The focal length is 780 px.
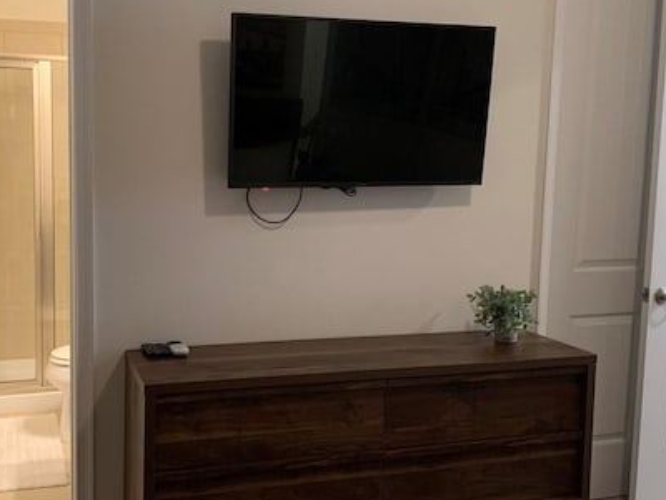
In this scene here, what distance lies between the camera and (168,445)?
220cm

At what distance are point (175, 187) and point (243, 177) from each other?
0.75ft

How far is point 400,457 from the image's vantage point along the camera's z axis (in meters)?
2.47

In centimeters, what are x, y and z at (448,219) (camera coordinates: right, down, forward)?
(42, -11, 288)

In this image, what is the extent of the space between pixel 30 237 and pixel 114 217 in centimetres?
190

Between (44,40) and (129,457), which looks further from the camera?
(44,40)

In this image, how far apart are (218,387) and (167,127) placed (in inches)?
32.9

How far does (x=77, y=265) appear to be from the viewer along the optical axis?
2.41m

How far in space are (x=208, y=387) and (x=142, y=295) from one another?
1.50 ft

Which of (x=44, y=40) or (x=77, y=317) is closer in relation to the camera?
(x=77, y=317)

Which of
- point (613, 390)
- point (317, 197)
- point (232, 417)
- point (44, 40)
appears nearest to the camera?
point (232, 417)

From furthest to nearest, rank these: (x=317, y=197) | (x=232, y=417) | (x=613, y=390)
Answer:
(x=613, y=390), (x=317, y=197), (x=232, y=417)

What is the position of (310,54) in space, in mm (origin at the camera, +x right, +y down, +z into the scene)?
(-71, -613, 2434)

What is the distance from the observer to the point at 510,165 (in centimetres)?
293

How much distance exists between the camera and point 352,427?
239 cm

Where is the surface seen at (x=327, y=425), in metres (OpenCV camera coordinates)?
(-0.02, 0.52, 2.36)

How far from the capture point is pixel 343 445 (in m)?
2.39

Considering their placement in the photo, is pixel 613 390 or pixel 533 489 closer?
pixel 533 489

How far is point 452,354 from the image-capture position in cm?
260

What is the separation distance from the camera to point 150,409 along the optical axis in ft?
7.10

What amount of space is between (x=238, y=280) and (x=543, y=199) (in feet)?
3.94

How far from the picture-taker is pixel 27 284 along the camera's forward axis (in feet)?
13.5

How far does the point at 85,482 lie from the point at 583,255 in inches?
79.4
